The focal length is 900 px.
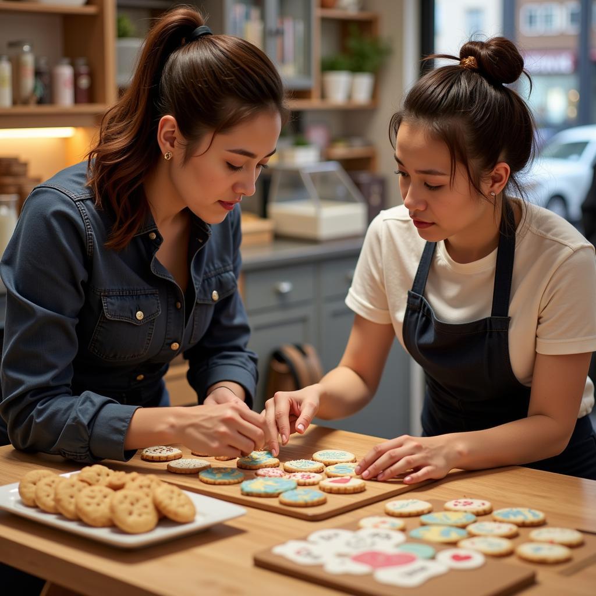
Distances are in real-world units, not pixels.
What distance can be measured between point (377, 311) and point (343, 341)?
2.02 meters

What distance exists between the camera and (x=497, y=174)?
5.50 feet

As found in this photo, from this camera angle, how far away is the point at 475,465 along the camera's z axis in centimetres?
148

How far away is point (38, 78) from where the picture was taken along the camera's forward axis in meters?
3.34

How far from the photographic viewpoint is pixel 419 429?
4.30m

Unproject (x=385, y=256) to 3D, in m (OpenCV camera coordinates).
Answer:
(0.18, -0.09, 1.87)

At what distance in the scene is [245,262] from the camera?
338cm

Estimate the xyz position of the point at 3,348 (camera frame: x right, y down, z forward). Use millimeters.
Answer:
(-519, 89, 1592)

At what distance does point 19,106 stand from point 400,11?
2.06 metres

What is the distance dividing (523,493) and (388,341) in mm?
620

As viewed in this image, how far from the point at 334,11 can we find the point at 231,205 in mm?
2883

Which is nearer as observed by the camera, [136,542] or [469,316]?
[136,542]

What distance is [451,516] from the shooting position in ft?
4.06

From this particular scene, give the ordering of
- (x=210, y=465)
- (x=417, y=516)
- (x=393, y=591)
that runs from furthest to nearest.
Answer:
1. (x=210, y=465)
2. (x=417, y=516)
3. (x=393, y=591)

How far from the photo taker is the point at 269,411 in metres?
1.63

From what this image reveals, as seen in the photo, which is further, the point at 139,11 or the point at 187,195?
the point at 139,11

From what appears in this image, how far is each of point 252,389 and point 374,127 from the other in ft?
9.69

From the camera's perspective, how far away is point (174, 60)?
166 centimetres

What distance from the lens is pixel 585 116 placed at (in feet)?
13.9

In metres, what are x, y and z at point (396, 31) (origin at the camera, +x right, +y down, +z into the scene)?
(0.49, -1.33, 4.50)

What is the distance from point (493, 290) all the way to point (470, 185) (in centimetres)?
20

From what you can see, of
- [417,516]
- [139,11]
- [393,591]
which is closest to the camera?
[393,591]

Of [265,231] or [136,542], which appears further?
[265,231]
